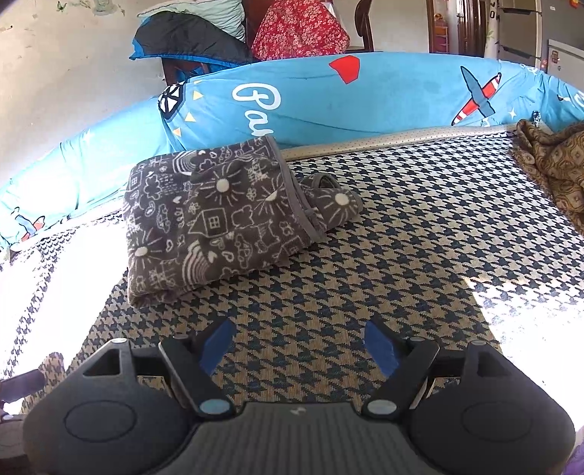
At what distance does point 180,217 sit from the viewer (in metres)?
0.334

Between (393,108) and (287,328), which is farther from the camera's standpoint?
(393,108)

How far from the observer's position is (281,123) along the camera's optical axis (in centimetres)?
48.8

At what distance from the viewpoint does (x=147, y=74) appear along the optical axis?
124.9cm

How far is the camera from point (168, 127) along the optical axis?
464 millimetres

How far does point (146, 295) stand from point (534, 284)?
45.0cm

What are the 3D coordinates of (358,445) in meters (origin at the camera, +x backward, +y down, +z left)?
(-0.043, 0.039, -0.013)

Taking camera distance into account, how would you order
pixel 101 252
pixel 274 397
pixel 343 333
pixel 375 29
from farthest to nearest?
1. pixel 375 29
2. pixel 101 252
3. pixel 343 333
4. pixel 274 397

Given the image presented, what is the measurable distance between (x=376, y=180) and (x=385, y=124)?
0.558ft

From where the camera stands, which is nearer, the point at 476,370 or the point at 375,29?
the point at 476,370

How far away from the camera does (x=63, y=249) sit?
43.7cm

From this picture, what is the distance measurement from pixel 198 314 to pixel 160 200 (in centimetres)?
15.1

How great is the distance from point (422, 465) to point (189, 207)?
13.40 inches

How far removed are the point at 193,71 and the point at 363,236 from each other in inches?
54.66

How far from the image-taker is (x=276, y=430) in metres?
0.048

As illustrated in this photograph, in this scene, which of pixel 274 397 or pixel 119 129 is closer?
pixel 274 397

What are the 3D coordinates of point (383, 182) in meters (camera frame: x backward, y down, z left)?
(-0.401, -0.082, -0.134)

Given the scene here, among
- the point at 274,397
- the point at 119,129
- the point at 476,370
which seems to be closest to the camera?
the point at 476,370

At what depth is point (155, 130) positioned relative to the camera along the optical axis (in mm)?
467

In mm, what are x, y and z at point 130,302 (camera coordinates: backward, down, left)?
(-283, 71, 186)

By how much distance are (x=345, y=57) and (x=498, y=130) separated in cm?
37.2

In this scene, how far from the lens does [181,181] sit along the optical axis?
35.3 centimetres

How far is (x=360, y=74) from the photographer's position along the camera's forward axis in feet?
1.495
